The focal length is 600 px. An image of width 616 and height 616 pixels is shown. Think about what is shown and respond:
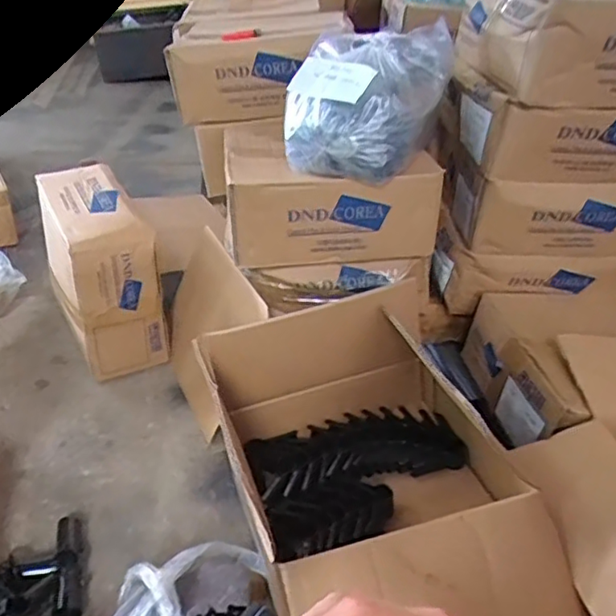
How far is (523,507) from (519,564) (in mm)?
63

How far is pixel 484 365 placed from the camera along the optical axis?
1018 mm

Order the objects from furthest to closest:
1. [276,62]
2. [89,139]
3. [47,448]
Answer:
1. [89,139]
2. [276,62]
3. [47,448]

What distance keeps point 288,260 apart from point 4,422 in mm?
550

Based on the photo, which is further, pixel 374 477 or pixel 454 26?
pixel 454 26

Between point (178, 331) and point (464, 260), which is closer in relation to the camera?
point (464, 260)

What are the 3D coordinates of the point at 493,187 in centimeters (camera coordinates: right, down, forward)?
(29.1, -18.9, 94.1)

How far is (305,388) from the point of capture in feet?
2.951

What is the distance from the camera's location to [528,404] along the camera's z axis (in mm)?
875

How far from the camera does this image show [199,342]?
812 millimetres

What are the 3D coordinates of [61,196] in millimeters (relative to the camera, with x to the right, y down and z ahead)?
(-449, -203, 1090)

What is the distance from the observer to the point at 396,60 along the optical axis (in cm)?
89.8

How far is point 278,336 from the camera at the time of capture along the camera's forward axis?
850 mm

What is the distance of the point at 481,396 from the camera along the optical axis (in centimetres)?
103.0

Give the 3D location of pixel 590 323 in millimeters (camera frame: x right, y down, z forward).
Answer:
(507, 28, 1074)

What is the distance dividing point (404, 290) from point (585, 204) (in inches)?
13.54

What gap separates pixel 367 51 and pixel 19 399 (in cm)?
83.4

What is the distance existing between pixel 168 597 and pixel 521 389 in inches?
22.27

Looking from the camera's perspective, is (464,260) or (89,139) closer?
(464,260)

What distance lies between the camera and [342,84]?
33.51 inches

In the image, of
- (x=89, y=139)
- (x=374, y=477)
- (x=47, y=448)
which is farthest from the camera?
(x=89, y=139)

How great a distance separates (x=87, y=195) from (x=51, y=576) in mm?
640

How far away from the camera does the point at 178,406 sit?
107.3cm
